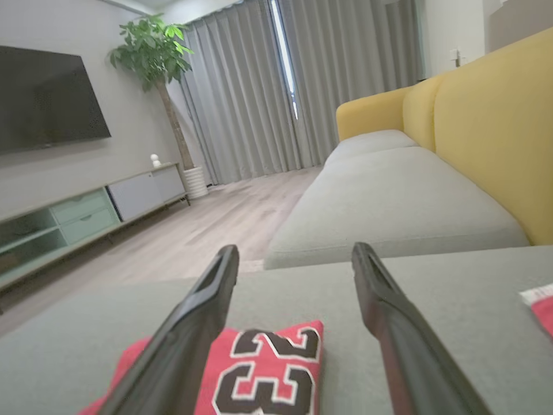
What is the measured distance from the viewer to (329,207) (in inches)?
29.70

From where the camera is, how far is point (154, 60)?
303.9 cm

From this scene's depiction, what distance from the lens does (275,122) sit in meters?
3.739

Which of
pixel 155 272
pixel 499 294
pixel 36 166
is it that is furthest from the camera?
pixel 36 166

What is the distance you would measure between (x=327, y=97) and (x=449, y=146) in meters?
2.584

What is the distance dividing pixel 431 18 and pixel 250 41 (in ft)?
6.567

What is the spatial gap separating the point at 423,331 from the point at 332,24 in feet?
12.494

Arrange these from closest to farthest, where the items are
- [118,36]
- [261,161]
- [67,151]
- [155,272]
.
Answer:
[155,272], [67,151], [118,36], [261,161]

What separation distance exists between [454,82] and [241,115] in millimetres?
3090

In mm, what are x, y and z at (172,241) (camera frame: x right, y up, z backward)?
(-755, -252, -2092)

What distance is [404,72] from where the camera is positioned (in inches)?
124.04

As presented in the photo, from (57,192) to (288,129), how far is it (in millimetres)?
2512

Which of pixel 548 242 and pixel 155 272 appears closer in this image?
pixel 548 242

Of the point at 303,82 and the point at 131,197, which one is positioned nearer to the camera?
the point at 131,197

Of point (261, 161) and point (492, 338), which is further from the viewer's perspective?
point (261, 161)

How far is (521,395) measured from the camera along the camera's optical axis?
0.178 meters

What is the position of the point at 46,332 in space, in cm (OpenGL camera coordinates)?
(-38.5, -20.8, -46.5)

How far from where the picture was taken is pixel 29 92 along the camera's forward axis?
6.963 ft

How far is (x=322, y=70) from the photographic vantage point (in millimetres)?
3390

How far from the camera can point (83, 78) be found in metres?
2.554

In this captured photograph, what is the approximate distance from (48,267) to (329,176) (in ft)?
7.634

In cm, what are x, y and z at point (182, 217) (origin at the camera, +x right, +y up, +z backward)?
(-89.4, -9.4, -275.2)

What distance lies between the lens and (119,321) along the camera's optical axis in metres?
0.428
